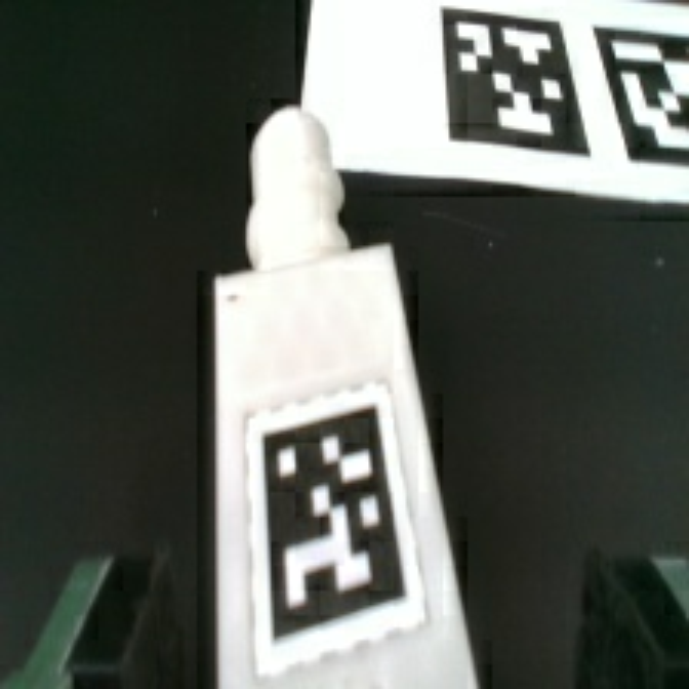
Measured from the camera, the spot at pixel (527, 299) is 14.1 cm away.
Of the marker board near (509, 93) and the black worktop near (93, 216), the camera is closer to the black worktop.
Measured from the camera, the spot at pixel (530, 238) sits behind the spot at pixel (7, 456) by 3.3 cm.
